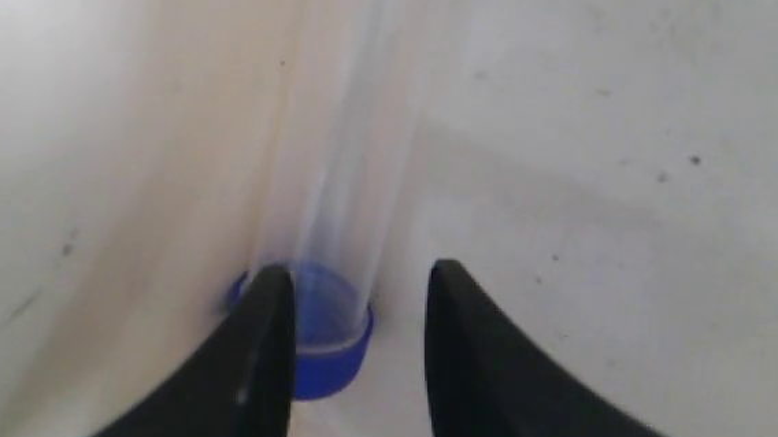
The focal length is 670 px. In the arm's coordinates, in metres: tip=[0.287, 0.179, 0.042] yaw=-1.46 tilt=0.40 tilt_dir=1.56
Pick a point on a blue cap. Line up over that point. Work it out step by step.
Blue cap: pixel (332, 369)
Spot straight below the gripper: (423, 221)
Gap right in the picture ≈ -0.016 m
Gap up in the picture ≈ -0.035 m
Picture right, in the arm's axes = (cos(yaw), sin(yaw)) = (cos(-1.46), sin(-1.46)) = (0.111, -0.994)
Picture up, in the arm's axes = (-sin(yaw), cos(yaw)) = (0.994, 0.111)
Move = gap right * picture right + gap up * picture up = -0.016 * (0.111, -0.994) + (-0.035) * (0.994, 0.111) = (-0.037, 0.012) m
New position = tip + move = (0.287, 0.179) + (-0.037, 0.012) = (0.250, 0.191) m
Distance to move = sqrt((-0.037)^2 + 0.012^2) = 0.039 m
Lined up before moving (within 0.02 m)? 0.039 >= 0.02, so no
